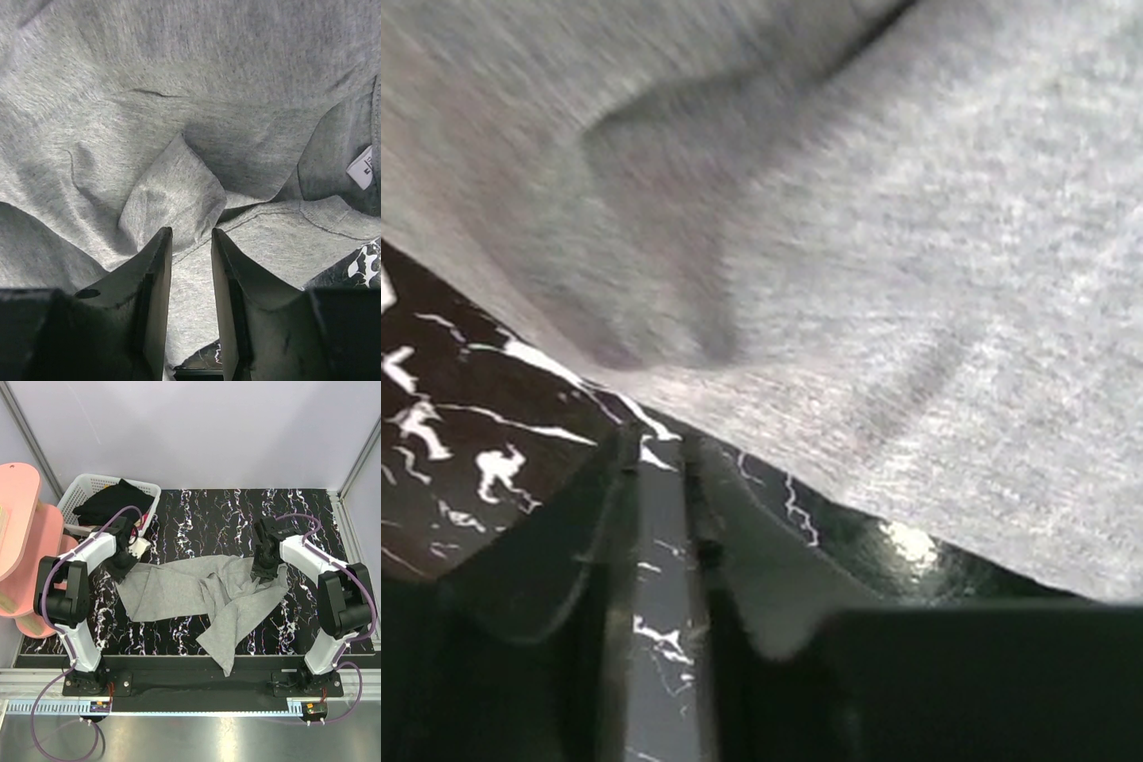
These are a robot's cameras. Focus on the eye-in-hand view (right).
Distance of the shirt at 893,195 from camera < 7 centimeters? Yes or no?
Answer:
No
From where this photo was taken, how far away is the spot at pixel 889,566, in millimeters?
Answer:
90 millimeters
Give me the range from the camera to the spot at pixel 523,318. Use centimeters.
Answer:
15.4 centimeters
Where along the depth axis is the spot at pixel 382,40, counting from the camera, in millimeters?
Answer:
114 millimeters
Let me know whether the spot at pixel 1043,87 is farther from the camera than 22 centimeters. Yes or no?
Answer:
No
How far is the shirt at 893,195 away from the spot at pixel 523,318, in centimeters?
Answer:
7.1 centimeters
